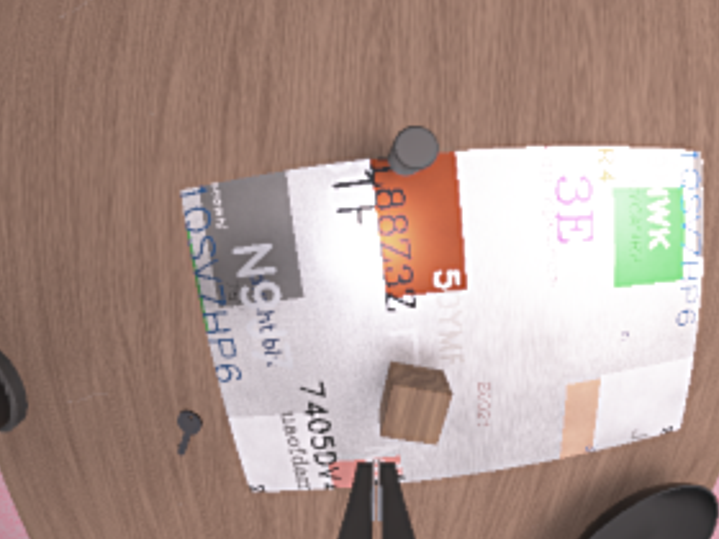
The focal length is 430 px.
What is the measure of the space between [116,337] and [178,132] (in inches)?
6.59

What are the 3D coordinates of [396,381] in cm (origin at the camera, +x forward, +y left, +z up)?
(27.0, -2.4, -7.2)

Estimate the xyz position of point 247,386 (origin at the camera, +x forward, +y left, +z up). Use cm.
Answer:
(31.1, 8.5, -8.7)

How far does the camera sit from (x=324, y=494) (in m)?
0.33

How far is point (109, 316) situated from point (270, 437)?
0.16 metres

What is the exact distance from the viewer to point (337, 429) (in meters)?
0.32

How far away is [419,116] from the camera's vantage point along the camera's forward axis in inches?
10.74

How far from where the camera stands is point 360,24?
0.860ft

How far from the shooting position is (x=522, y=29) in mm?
258

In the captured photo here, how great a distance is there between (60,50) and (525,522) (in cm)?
58.1

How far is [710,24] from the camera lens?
0.24 m

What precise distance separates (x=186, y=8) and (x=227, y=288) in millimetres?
211

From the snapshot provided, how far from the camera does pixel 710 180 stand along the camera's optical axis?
269 millimetres

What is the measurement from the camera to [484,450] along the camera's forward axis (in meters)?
0.32

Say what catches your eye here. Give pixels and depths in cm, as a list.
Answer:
- block (414, 404): 26.6 cm
- key (188, 429): 31.7 cm
- cylinder (412, 150): 20.4 cm
